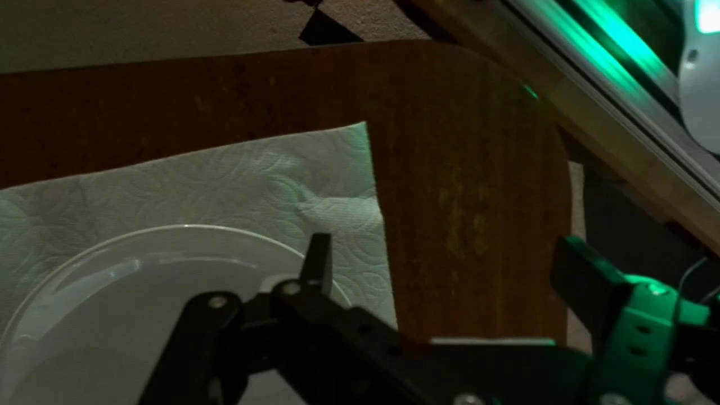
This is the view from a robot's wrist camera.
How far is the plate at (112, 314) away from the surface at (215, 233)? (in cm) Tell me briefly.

The plate at (112, 314) and the surface at (215, 233) sit about 8.5 centimeters from each other.

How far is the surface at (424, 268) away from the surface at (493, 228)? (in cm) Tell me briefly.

The surface at (424, 268) and the surface at (493, 228) sit about 6.0 centimeters from each other.

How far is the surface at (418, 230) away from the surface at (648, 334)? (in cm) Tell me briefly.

The surface at (418, 230) and the surface at (648, 334) sit about 21.1 centimeters from each other.

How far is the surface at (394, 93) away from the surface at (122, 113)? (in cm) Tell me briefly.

The surface at (394, 93) and the surface at (122, 113) sit about 16.2 centimeters from each other.

